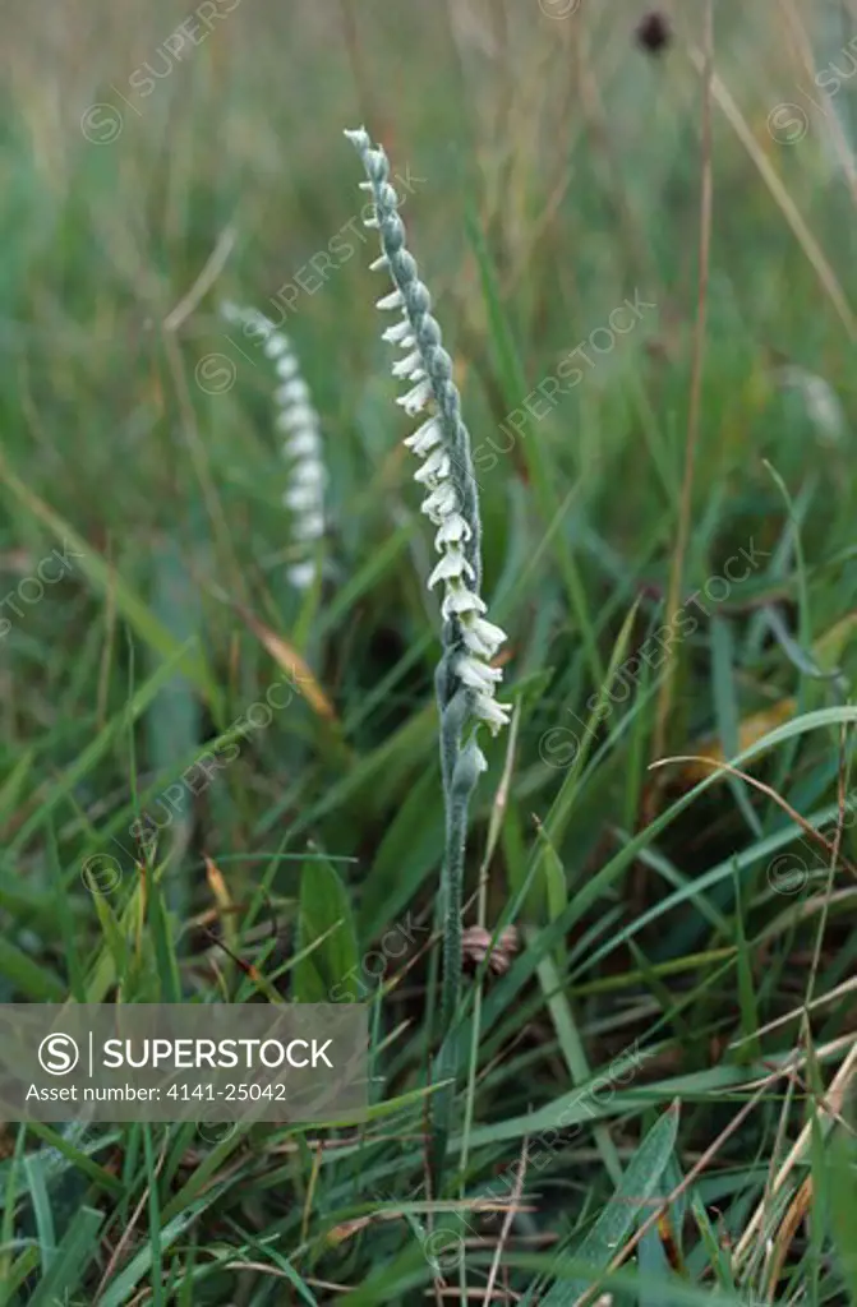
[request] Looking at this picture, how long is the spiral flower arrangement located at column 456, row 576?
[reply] about 130 mm
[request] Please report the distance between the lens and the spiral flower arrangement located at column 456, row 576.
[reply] about 244 mm
